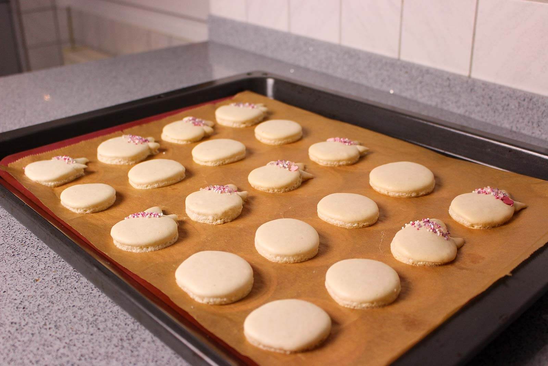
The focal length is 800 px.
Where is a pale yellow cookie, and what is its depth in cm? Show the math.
Position in the image: (287, 326)
Edges: (243, 328), (330, 323)
Apparent size = √((330 − 243)² + (328 − 323)²) = 87 px
True size ≈ 5.9 cm
Distance from the camera = focal length × true size / apparent size = 800 × 5.9 / 87 = 54.3 cm
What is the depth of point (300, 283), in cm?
58.3
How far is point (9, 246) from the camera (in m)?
0.613
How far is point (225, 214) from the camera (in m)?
0.632
